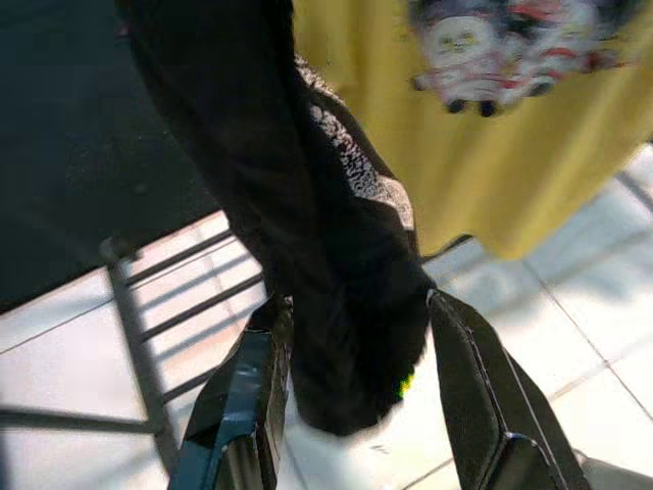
**Tell me how far into the scene the point at (165,431) sits, measured from the camera. Answer in inches. Reply in plain English.**
Depth: 25.3 in.

**Is the point at (221,389) less than 7 in from the camera? True or false?**
true

**Measure how far the point at (441,317) and the point at (520,430) are from each other. Answer in inches. Reply in plain English.**
About 1.4 in apart.

**Find the distance between the point at (636,381) and the camera. Answer in inches. Reply in plain English.**
That's 25.5 in.

**Distance from the point at (471,52) to the point at (165,431)? Answer in inches. Reply in plain English.**
That's roughly 26.1 in.

**distance camera the point at (520,430)
Answer in inches. Reply in plain English.**
Around 2.6 in.

**Quick one: the point at (441,317) or the point at (471,52), which is farther out from the camera? Reply in plain English.**
It's the point at (471,52).

**What depth does the camera see the point at (486,325) at? Answer in inches. Reply in plain English.**
Around 3.6 in.

